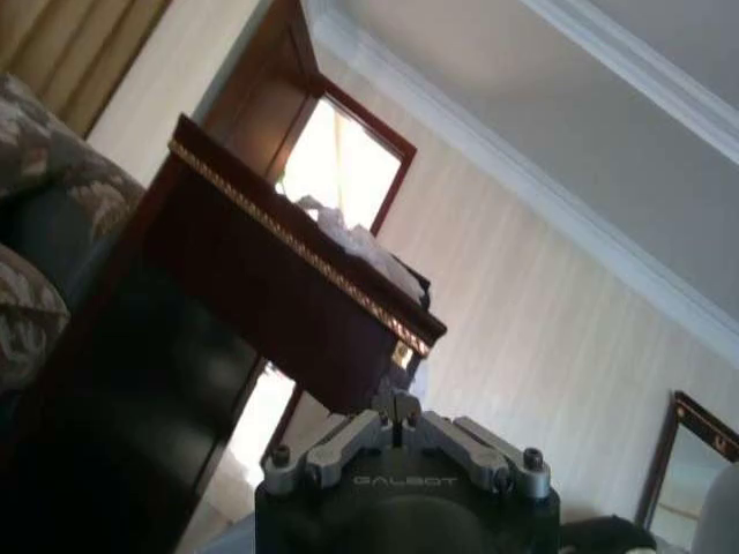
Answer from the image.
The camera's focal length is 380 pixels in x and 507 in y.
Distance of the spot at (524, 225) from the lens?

Close to 9.7 ft.

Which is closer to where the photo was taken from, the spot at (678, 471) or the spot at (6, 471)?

Should be the spot at (6, 471).

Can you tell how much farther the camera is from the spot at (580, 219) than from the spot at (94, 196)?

6.2 ft behind.

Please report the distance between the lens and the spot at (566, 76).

Approximately 7.4 ft.

